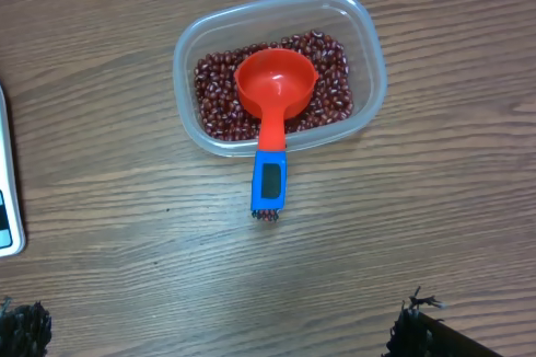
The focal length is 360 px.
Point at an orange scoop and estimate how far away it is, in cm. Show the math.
Pixel: (276, 75)
Endpoints: (235, 79), (300, 112)
Size in the image = √((300 - 235)² + (112 - 79)²) = 73 px
Actual size ≈ 6.1 cm
Distance = focal length · actual size / size in the image = 360 · 6.1 / 73 = 30.1 cm
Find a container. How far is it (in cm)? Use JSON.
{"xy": [261, 21], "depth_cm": 29.1}
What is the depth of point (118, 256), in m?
0.34
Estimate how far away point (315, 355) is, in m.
0.32
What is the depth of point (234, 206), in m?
0.34
